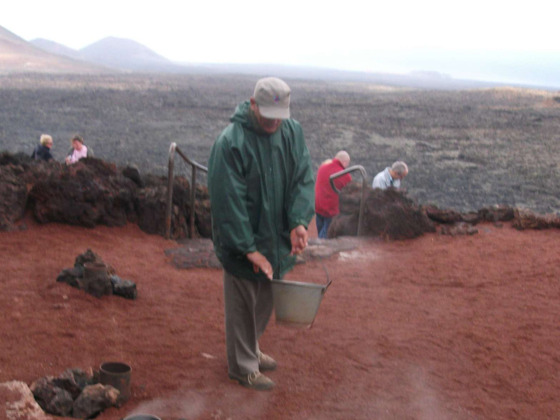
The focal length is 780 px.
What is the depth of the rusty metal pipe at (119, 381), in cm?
514.8
